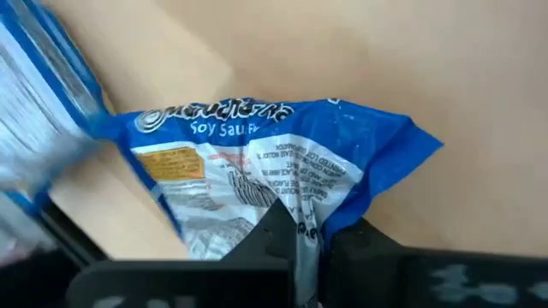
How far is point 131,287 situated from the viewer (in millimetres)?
35

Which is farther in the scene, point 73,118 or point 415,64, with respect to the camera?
point 73,118

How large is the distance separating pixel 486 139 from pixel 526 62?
0.034 m

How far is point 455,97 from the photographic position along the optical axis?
0.124 metres

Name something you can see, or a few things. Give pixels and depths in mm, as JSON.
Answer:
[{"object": "blue-and-white packet", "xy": [301, 215], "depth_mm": 82}]

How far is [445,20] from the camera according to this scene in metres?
0.117

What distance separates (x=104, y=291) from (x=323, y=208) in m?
0.060

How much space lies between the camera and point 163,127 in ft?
0.382

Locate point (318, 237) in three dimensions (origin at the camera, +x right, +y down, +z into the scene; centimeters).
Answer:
(1.3, 2.5, 8.2)

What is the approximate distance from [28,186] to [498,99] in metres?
0.276

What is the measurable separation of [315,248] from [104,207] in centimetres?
21.3

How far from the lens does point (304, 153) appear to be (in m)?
0.088

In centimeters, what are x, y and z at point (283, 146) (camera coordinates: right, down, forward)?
(0.3, -0.2, 9.1)

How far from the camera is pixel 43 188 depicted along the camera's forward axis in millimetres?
196

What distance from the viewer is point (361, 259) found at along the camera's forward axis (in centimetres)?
5.6

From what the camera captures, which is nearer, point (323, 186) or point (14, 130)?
point (323, 186)

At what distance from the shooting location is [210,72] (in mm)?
162

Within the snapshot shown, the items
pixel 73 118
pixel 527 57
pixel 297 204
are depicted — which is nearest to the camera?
pixel 297 204
